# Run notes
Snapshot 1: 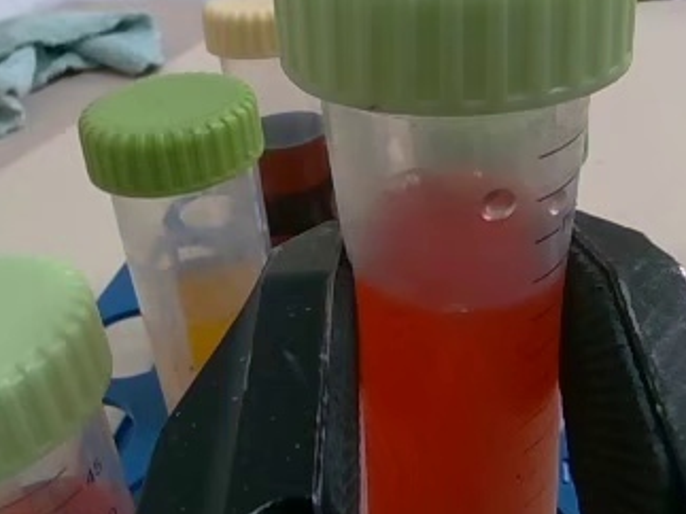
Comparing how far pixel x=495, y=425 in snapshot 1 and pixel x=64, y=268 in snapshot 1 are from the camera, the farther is pixel x=64, y=268 in snapshot 1.
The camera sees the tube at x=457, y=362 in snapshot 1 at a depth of 8.4 centimetres.
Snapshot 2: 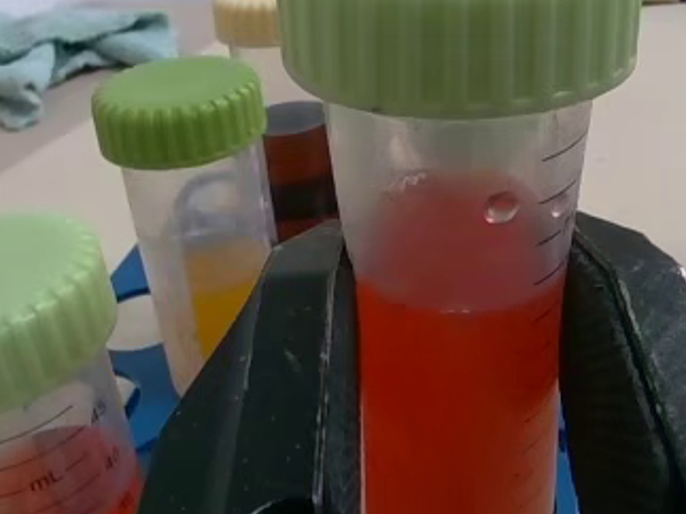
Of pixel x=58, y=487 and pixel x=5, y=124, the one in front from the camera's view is pixel x=58, y=487.
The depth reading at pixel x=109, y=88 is 17.0 centimetres.
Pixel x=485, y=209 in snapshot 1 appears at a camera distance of 7.2 centimetres.
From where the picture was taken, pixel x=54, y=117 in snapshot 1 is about 50.9 centimetres away.
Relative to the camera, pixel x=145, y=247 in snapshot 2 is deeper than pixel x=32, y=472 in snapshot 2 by 6.1 centimetres.
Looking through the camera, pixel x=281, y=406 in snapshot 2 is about 6.6 centimetres away.
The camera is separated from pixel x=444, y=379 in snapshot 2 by 8.6 centimetres.
